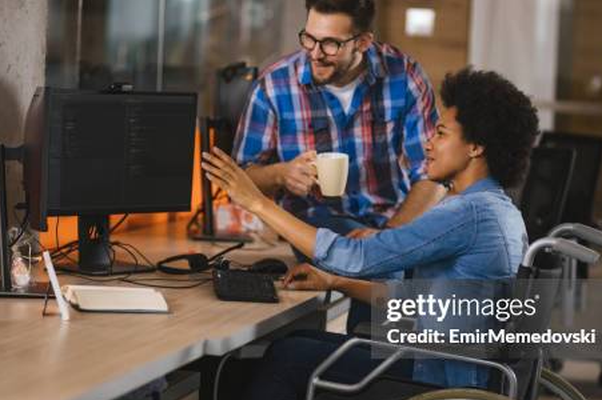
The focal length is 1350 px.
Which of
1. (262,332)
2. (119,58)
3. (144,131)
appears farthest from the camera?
(119,58)

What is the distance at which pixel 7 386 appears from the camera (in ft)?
7.84

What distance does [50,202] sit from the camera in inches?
144

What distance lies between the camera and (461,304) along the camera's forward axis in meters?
3.24

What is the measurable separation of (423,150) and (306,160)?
496mm

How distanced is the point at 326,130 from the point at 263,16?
14.8 ft

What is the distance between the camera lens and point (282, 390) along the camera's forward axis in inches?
134

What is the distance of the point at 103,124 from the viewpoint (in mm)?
3744

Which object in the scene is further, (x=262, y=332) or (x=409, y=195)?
(x=409, y=195)

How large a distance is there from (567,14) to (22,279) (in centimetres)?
755

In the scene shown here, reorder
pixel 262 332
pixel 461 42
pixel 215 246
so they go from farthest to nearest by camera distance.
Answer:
pixel 461 42 → pixel 215 246 → pixel 262 332

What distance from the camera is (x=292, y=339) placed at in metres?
3.47

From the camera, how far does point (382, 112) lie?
4.28 m

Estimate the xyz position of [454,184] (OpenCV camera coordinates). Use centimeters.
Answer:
(39, -4, 343)

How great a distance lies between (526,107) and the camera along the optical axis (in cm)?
342

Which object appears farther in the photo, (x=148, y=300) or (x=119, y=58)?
(x=119, y=58)

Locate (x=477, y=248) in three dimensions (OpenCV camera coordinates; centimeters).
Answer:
(42, 12, 325)

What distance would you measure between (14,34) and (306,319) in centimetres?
121

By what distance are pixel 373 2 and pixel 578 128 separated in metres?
6.31

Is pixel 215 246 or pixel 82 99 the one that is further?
pixel 215 246

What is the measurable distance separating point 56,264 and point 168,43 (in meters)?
3.38

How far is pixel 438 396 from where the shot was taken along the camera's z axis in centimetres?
289

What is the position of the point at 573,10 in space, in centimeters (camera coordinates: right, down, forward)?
(206, -144, 1024)
